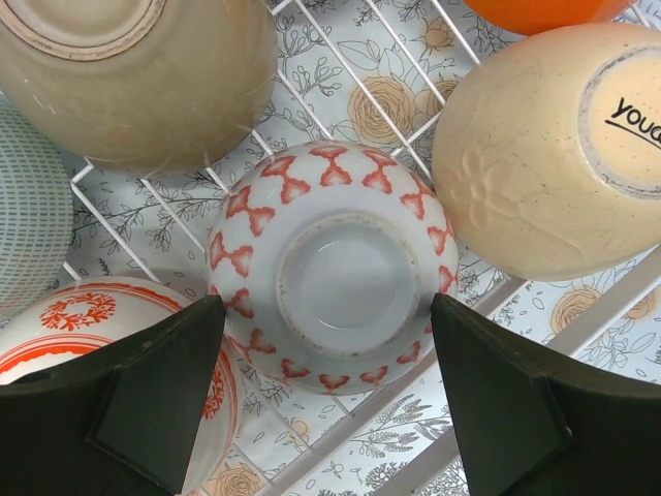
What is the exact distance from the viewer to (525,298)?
0.253 m

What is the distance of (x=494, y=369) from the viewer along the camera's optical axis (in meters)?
0.092

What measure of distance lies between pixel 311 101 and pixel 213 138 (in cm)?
8.9

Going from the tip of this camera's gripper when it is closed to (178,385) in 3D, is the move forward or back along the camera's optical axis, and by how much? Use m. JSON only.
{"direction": "back", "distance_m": 0.044}

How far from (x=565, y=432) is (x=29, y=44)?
0.167 metres

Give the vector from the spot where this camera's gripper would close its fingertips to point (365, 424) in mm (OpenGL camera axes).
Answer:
(17, -61, -41)

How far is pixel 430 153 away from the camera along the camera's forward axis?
0.238 meters

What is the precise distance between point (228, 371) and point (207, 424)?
0.024 m

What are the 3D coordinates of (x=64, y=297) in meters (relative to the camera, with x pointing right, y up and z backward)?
(-0.107, -0.018, -0.162)

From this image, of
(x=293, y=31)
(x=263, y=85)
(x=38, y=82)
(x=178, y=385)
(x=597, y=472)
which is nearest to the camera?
(x=597, y=472)

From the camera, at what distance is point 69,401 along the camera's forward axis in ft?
0.205

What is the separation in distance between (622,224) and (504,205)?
3.8 centimetres

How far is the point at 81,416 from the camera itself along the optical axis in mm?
65

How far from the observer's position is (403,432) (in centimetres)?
25.2

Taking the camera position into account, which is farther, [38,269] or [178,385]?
[38,269]

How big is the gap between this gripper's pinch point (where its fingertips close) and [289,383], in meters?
0.036

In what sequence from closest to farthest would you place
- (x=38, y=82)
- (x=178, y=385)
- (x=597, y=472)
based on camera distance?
1. (x=597, y=472)
2. (x=178, y=385)
3. (x=38, y=82)

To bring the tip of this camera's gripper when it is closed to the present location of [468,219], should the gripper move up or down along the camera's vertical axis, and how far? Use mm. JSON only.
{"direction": "up", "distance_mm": 33}

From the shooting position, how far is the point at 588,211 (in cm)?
13.7

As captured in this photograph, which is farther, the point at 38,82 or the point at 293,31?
the point at 293,31

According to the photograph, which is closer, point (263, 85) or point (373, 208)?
point (373, 208)

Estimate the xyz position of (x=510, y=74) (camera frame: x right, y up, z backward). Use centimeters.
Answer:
(6.5, 6.4, -14.6)

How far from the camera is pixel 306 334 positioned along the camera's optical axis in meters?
0.139

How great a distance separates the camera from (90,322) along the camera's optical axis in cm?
14.9

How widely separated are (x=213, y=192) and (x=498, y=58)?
0.508 ft

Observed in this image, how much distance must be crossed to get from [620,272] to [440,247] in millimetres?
180

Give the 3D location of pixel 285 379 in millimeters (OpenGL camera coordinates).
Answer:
(-17, -48, -154)
